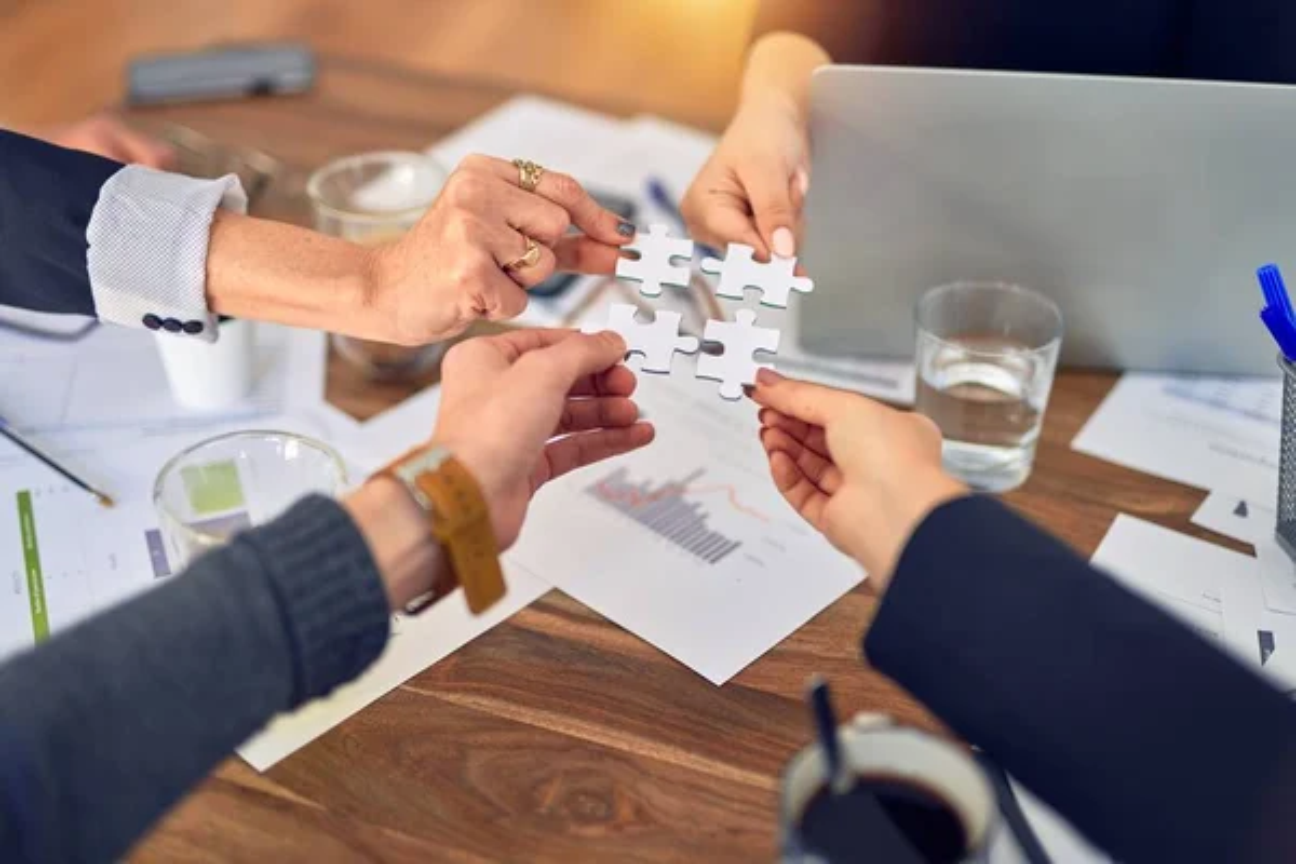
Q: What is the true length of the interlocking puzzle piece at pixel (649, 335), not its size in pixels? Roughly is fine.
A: 6 centimeters.
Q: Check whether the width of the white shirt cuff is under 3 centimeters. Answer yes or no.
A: No.
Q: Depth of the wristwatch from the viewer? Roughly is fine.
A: 97 centimeters.
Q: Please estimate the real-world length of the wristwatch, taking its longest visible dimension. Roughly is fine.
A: 8 centimeters.
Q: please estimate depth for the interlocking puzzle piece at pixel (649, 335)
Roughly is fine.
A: 112 centimeters.
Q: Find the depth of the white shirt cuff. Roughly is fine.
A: 118 centimeters.
